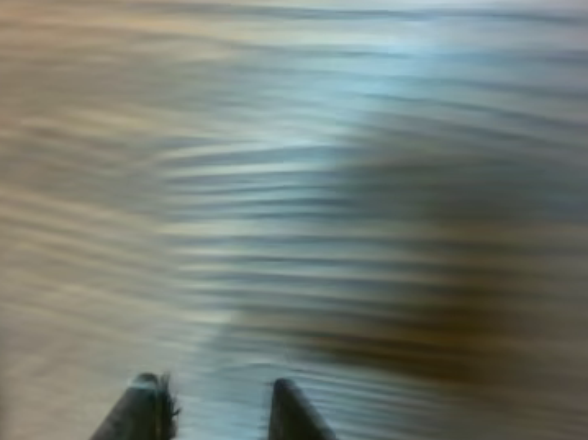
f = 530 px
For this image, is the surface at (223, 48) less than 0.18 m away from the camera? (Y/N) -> Y.
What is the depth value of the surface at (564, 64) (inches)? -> ~4.1 in.
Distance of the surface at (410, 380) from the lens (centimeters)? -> ~11.6 cm.
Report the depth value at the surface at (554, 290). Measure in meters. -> ~0.110 m.
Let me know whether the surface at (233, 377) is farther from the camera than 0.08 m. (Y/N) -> Y.
